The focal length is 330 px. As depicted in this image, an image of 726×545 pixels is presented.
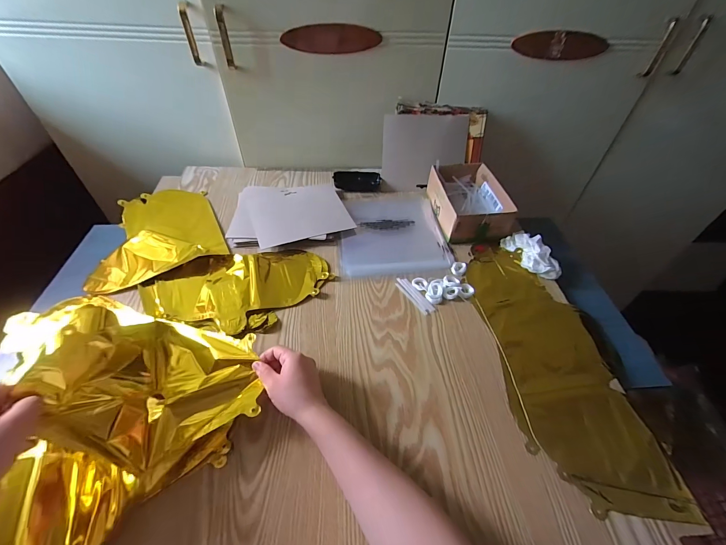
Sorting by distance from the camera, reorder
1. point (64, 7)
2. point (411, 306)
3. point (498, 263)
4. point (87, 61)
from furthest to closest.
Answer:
1. point (64, 7)
2. point (87, 61)
3. point (498, 263)
4. point (411, 306)

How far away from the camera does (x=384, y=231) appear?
0.673m

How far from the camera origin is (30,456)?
1.149 ft

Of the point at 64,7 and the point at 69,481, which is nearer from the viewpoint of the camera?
the point at 69,481

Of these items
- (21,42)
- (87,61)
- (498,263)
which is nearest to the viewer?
(498,263)

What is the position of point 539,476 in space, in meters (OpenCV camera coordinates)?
(0.211, 0.244, 0.391)

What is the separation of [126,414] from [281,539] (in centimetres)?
22.2

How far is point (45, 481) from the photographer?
0.343m

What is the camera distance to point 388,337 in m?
0.511

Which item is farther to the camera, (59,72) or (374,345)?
(59,72)

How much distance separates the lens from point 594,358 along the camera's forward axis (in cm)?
51.5

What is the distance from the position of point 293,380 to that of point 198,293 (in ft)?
0.882

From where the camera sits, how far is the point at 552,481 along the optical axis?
38.8cm

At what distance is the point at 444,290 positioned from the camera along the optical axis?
1.867 ft

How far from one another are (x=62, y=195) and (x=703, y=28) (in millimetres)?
1532

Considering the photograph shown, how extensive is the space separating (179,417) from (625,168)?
1090 millimetres

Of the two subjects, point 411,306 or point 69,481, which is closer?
point 69,481

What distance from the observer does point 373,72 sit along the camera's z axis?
2.572 ft

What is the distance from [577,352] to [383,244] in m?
0.372

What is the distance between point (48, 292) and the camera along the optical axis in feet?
1.911

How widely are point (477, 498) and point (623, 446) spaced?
201 mm

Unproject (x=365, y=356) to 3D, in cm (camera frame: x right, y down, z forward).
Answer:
(0.4, 12.5, 48.8)

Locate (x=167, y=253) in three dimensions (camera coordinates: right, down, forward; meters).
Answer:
(-0.366, -0.035, 0.613)
